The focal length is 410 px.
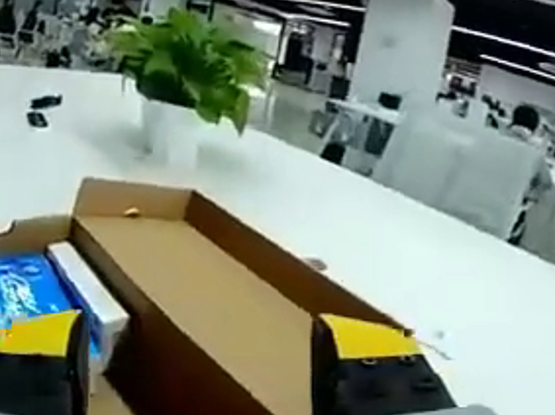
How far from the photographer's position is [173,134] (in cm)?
86.0

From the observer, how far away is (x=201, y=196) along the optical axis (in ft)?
1.580

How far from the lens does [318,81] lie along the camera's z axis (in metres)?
5.517

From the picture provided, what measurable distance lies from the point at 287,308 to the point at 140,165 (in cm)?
54.9

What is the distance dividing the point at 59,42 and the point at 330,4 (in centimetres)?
377.3

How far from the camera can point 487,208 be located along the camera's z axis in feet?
3.429

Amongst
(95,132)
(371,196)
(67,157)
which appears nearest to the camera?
(67,157)

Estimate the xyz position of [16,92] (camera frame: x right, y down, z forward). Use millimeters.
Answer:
(-817, -345, 1079)

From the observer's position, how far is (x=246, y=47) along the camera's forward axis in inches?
32.93

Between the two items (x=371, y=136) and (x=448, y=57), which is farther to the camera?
(x=448, y=57)

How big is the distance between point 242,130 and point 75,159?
369 mm

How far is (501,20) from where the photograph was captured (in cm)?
469.9

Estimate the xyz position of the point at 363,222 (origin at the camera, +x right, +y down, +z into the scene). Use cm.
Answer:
(18.2, 3.4, 86.1)

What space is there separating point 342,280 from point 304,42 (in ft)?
17.419

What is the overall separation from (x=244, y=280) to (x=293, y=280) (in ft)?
0.158

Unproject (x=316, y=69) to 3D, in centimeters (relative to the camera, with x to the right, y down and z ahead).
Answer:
(58.5, -186.9, 547.4)

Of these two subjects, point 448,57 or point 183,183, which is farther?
point 448,57

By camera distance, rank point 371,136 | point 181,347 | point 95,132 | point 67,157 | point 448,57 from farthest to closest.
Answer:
point 448,57 → point 371,136 → point 95,132 → point 67,157 → point 181,347

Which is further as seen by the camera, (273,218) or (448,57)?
(448,57)

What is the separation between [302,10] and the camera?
17.085ft

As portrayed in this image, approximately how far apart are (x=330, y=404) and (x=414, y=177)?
1168 millimetres

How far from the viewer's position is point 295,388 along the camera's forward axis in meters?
0.266

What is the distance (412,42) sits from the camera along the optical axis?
5264mm
